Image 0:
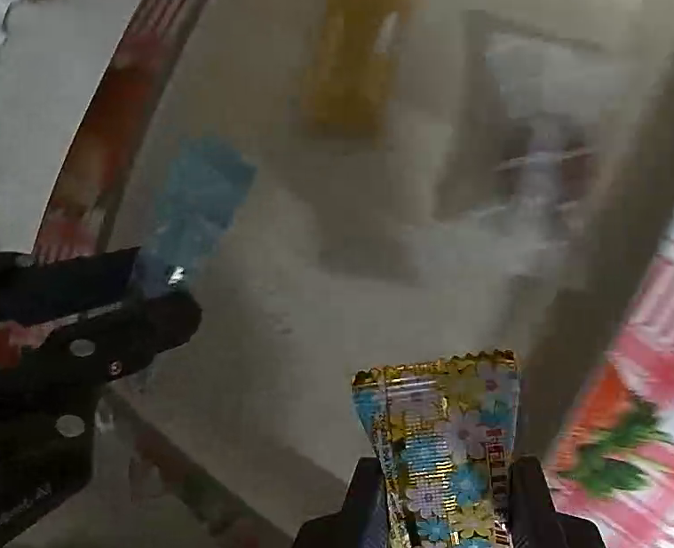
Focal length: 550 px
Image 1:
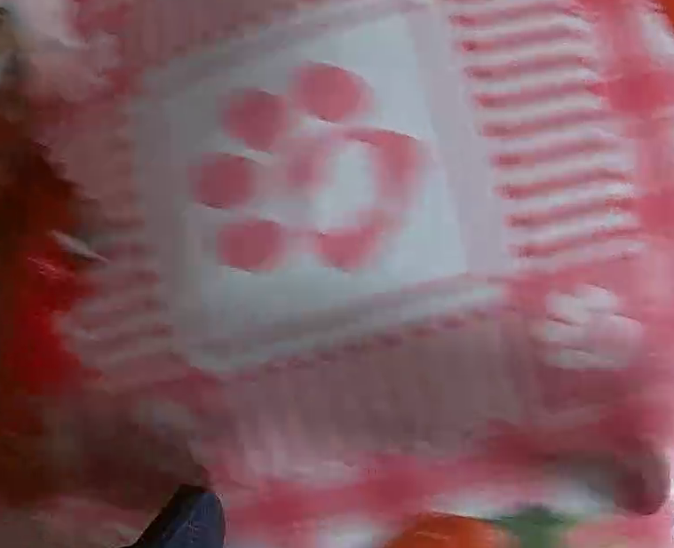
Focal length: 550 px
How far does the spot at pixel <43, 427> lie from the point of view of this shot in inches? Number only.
3.8
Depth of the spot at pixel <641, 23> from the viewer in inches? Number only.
2.8
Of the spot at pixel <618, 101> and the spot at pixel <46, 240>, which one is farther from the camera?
spot at pixel <46, 240>
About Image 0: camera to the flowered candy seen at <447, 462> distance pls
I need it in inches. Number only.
4.6
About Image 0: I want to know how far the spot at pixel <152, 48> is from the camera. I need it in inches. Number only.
9.8
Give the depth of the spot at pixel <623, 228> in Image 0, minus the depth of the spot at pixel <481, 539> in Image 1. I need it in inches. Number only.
3.2
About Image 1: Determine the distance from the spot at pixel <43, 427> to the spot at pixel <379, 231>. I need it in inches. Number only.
3.1
